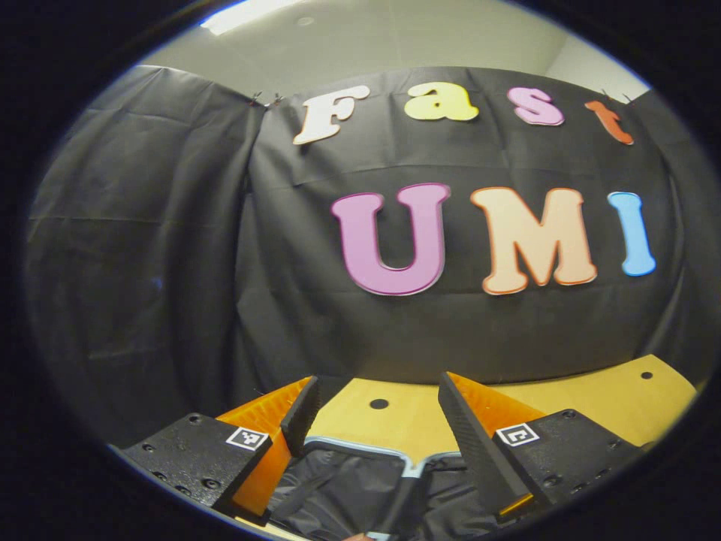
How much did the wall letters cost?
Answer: I can't tell the price of the letters from a photo.
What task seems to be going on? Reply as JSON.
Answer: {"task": "handling a black item with pale blue edging on a table"}
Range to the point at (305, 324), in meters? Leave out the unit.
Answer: 0.732
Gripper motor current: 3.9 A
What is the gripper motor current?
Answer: 3.9 A
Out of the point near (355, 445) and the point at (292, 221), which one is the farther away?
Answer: point at (292, 221)
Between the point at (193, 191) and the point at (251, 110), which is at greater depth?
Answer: point at (251, 110)
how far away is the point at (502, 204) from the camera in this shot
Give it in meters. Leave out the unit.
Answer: 0.495
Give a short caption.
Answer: Gripper facing colorful letters on black cloth
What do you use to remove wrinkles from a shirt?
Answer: An iron
